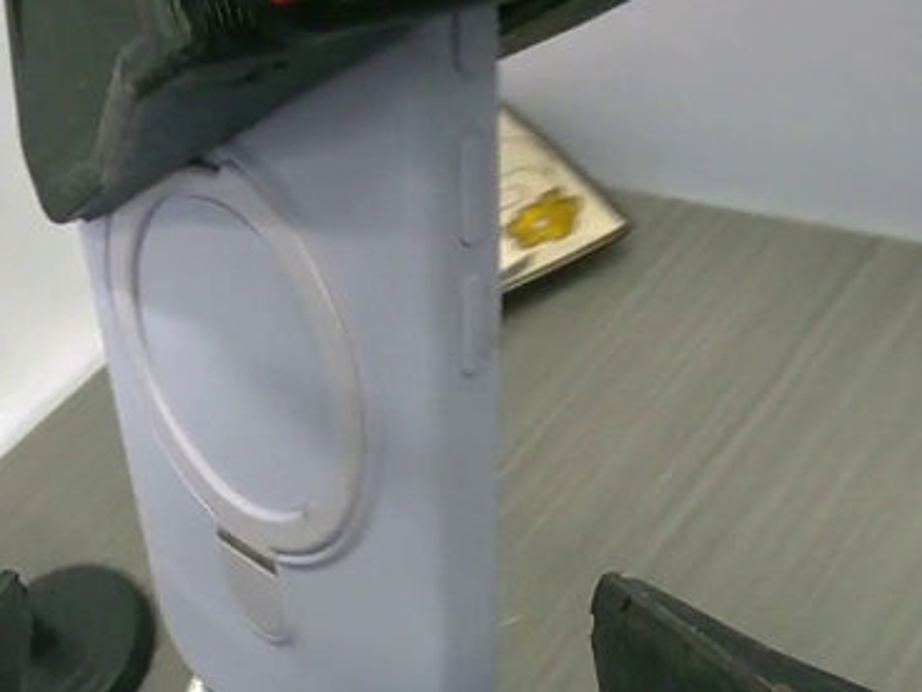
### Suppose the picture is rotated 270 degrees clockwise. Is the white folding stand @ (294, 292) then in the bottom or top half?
bottom

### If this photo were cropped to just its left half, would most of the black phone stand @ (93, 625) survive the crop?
yes

